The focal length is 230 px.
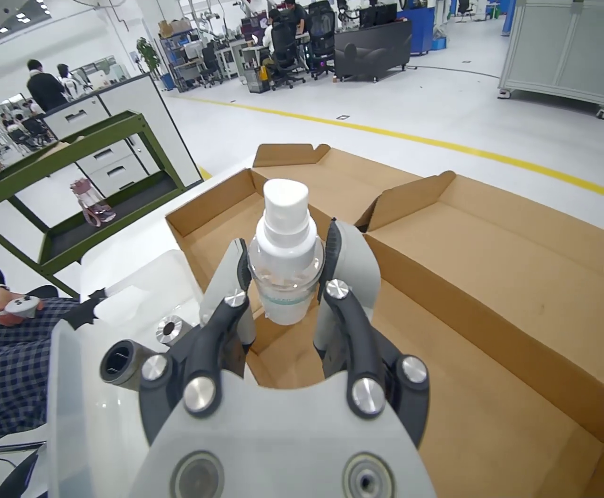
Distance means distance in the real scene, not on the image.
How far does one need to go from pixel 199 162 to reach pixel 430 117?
2.36 metres

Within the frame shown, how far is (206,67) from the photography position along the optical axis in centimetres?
526.9

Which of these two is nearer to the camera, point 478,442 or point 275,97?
point 478,442

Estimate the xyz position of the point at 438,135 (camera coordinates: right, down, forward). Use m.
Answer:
(1.206, -0.873, 1.776)

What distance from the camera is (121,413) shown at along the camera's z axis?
0.29 m

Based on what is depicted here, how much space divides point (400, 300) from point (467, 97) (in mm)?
3077

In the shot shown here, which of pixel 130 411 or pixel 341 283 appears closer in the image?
pixel 341 283

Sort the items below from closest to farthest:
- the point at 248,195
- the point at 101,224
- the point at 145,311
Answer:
the point at 145,311 → the point at 248,195 → the point at 101,224

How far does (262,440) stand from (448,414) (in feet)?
0.87

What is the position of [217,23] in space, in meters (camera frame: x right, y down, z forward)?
(-1.808, -5.362, 5.219)

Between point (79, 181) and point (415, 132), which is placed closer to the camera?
point (79, 181)

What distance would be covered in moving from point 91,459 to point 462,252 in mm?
497

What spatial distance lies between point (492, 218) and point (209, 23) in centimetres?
748.6

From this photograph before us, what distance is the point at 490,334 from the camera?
0.714ft

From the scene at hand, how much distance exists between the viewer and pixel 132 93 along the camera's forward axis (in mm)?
1642

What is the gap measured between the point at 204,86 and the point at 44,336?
6789mm

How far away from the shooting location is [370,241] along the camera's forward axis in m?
0.30

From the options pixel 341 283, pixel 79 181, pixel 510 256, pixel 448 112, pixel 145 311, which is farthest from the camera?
pixel 448 112

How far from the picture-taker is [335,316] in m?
0.08

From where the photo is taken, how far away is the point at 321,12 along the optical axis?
11.781ft

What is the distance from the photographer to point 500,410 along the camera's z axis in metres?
0.20

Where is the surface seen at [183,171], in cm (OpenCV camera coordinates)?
(-99.8, -64.0, 206.6)

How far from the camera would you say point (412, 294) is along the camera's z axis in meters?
0.29
